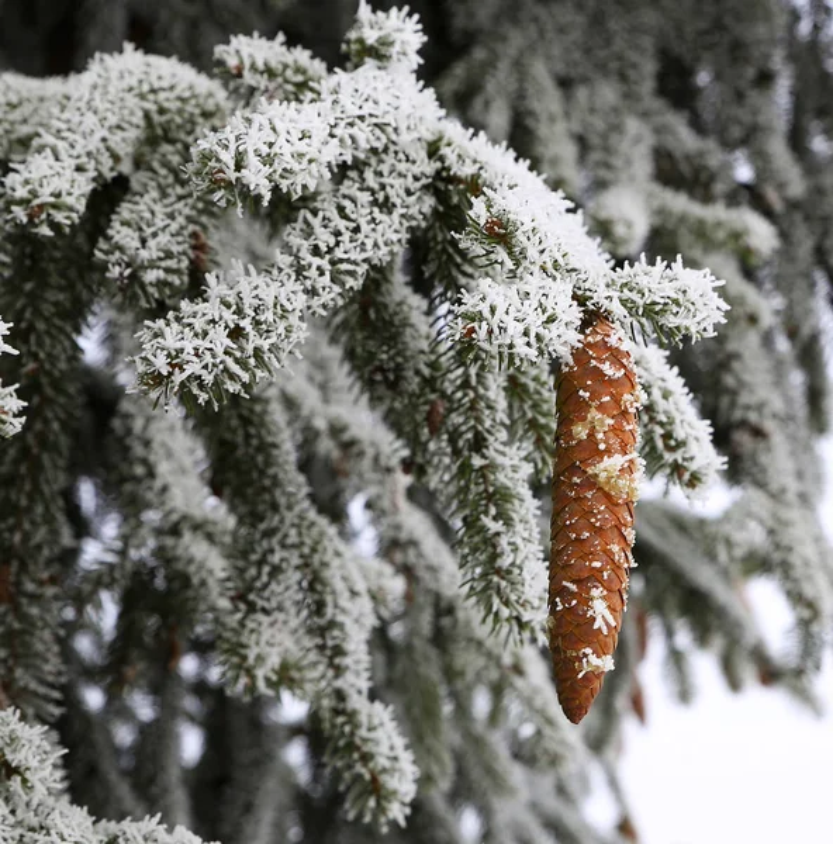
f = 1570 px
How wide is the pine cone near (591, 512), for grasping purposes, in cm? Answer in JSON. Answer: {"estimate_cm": 2.5}
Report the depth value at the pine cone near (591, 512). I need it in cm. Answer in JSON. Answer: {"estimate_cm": 51.4}
